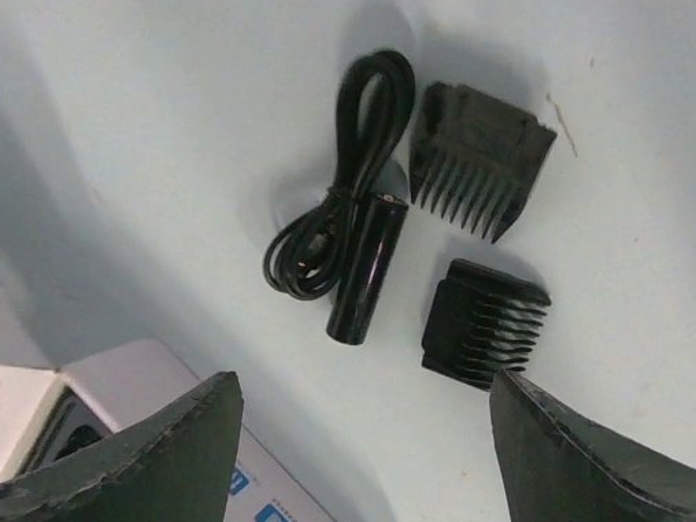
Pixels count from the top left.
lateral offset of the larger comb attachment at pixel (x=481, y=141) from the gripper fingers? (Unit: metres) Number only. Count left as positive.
-0.043
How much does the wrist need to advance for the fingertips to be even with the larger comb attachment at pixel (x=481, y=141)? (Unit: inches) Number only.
4.2
